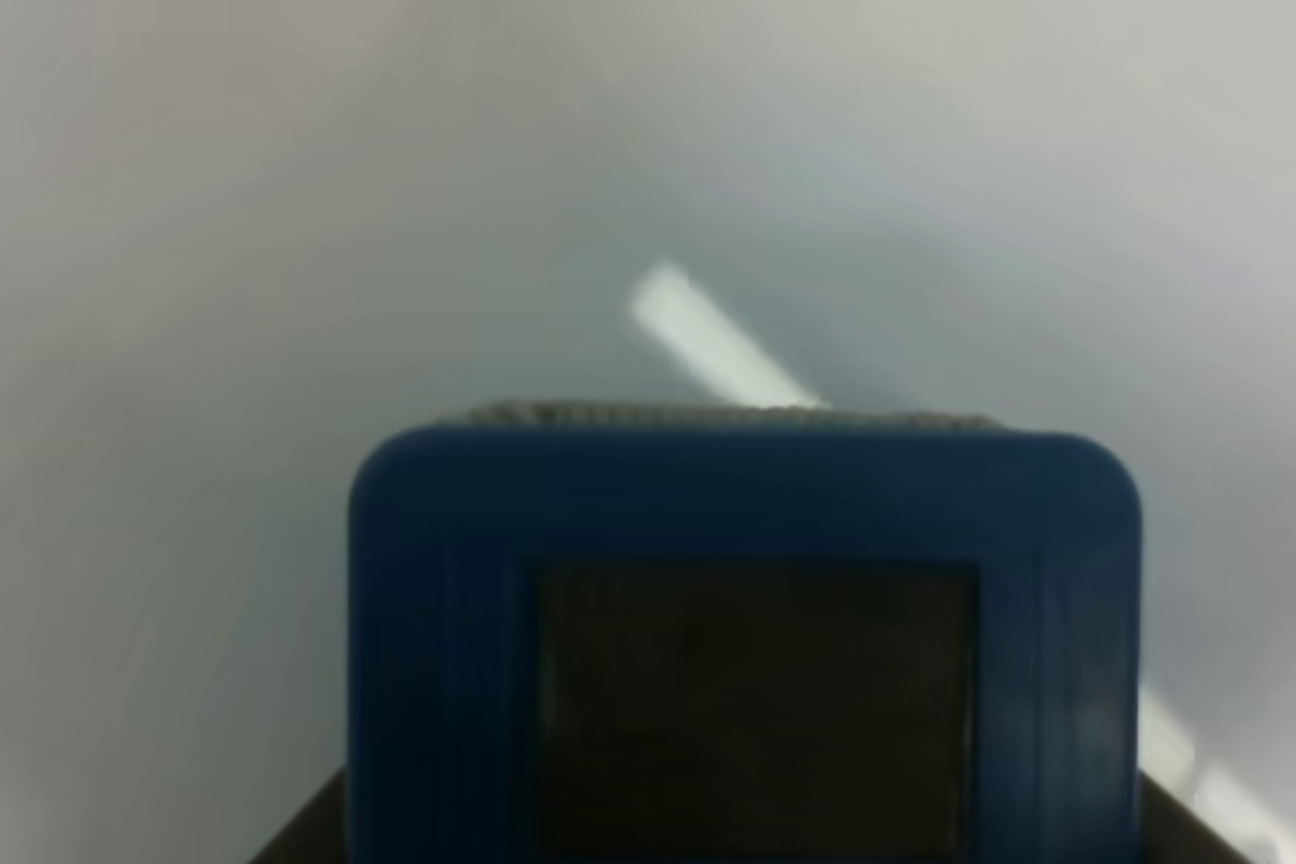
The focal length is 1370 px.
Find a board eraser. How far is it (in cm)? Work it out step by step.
Location: (746, 723)
Edges: (351, 743), (1134, 743)
Apparent size = 1134 - 351 = 783 px
Physical size ~ 5.3 cm
Depth = focal length * physical size / apparent size = 1370 * 5.3 / 783 = 9.3 cm
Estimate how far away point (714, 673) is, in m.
0.093
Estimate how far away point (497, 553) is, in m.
0.092
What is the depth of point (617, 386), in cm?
16.2
